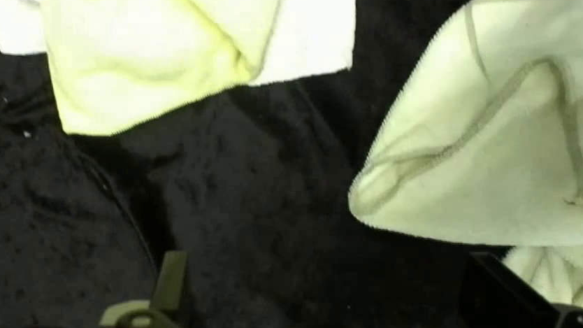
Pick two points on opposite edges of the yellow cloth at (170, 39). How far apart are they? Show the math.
Actual size ≈ 15.2 cm
Edge pixels: (46, 39), (268, 39)
Apparent size = 268 − 46 = 222 px
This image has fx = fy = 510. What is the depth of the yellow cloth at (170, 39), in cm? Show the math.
Distance from the camera = focal length × actual size ÷ apparent size = 510 × 15.2 ÷ 222 = 34.9 cm
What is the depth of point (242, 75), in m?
0.35
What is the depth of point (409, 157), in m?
0.33
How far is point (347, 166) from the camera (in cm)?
35.8
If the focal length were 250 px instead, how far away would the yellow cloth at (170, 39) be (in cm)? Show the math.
Distance from the camera = focal length × actual size ÷ apparent size = 250 × 15.2 ÷ 222 = 17.1 cm
